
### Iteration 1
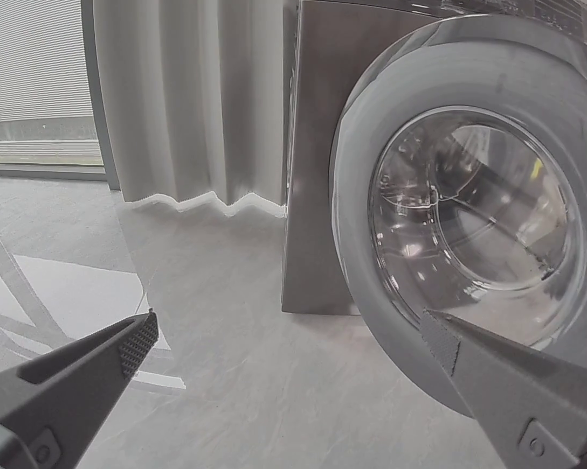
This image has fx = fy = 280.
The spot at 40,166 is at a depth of 1201 mm.
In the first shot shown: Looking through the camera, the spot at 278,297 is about 818 mm away.
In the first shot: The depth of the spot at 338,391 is 614 mm.

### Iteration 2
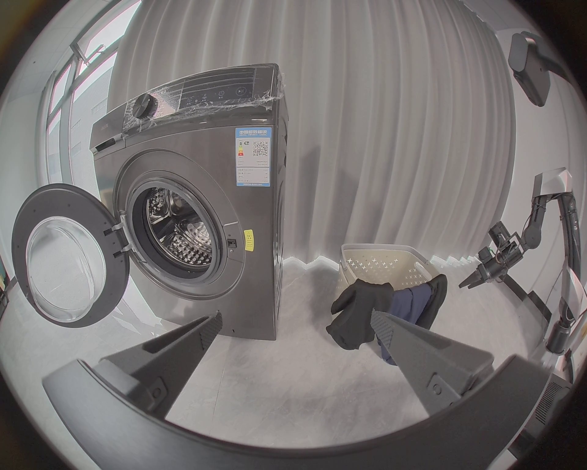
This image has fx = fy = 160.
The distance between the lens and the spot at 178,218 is 654 mm.
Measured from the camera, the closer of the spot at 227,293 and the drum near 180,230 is the spot at 227,293.
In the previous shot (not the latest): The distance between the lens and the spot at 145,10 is 655 mm.
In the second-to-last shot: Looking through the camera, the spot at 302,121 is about 433 mm away.
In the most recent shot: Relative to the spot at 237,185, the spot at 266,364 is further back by 193 mm.
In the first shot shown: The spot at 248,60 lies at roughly 806 mm from the camera.
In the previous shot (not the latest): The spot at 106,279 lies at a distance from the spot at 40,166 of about 1054 mm.
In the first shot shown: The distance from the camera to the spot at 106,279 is 790 mm.
